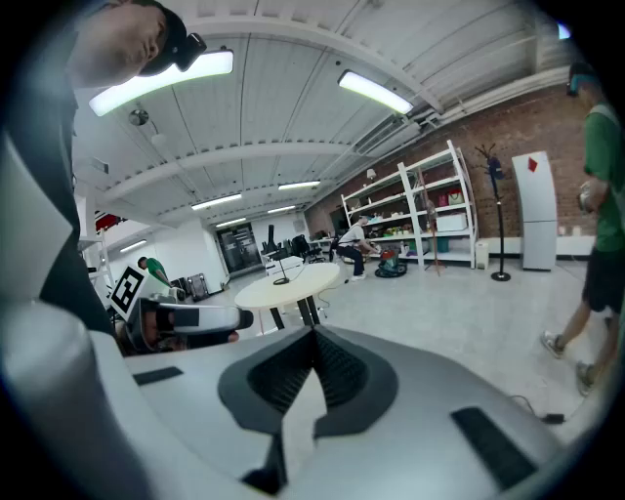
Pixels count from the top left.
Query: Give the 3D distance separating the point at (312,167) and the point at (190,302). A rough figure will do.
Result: Estimated: 5.6 m.
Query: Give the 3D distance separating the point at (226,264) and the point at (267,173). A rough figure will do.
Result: Estimated: 3.9 m.
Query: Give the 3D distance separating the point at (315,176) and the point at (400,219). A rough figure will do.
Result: Estimated: 2.8 m.
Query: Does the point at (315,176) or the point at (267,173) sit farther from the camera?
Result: The more distant is the point at (315,176).
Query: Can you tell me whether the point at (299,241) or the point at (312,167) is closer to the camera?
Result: The point at (312,167), it seems.
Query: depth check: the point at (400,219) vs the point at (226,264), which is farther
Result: I'd go with the point at (226,264).
